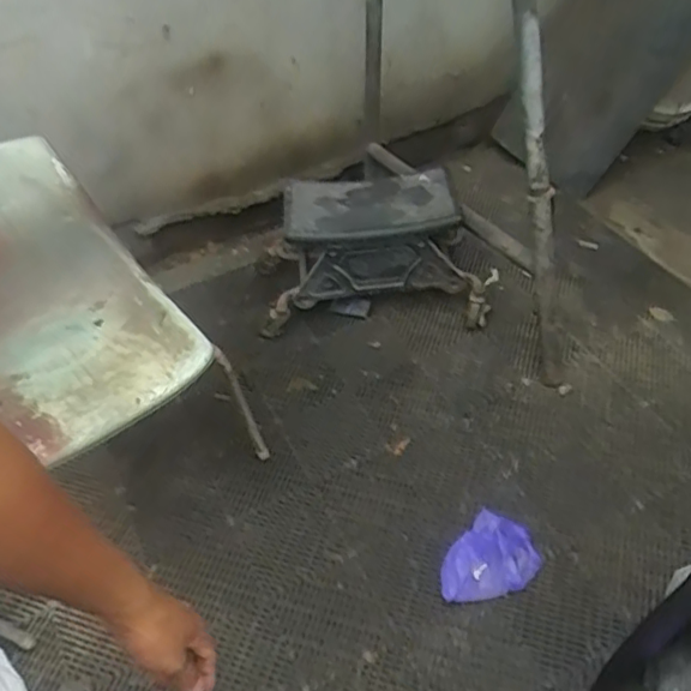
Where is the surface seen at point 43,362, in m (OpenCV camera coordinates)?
(-0.601, 0.035, 1.363)

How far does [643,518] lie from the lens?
1.466 metres

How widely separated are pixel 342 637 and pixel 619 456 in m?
0.750

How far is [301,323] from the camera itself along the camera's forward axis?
73.64 inches

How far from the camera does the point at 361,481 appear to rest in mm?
1569

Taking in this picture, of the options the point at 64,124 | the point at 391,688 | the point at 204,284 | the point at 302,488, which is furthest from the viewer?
the point at 204,284

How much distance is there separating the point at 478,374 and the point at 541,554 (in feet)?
1.586

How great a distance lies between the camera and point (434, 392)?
67.16 inches

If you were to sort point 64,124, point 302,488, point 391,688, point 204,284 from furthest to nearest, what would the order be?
point 204,284 → point 64,124 → point 302,488 → point 391,688

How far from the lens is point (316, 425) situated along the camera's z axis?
168.2 cm

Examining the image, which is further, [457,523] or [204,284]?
[204,284]

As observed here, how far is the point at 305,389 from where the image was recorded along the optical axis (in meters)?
1.760

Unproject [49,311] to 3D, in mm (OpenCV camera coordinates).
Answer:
(-604, -70, 1396)

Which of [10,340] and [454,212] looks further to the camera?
[454,212]

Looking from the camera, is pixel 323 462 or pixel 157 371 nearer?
pixel 157 371

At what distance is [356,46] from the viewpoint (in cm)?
200.3

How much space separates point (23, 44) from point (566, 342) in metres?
1.535

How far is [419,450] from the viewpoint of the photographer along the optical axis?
5.292 ft

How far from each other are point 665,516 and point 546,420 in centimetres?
32.9

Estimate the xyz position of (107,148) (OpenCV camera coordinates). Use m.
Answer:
(-0.625, -0.518, 1.797)

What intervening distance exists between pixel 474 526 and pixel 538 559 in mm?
141

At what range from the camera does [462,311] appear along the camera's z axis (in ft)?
5.922

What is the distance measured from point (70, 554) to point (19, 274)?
95.6 centimetres
